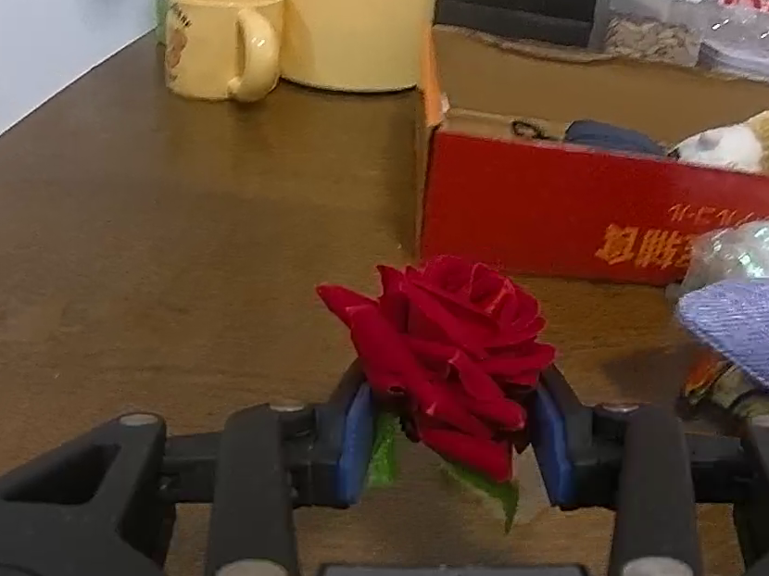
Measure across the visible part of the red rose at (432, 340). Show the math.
Actual size ≈ 3.5 cm
Endpoints: (401, 412), (467, 262)
Size in the image = √((467 - 401)² + (412 - 262)²) = 164 px
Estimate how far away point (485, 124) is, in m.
0.523
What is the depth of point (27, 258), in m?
0.284
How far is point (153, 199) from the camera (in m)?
0.353
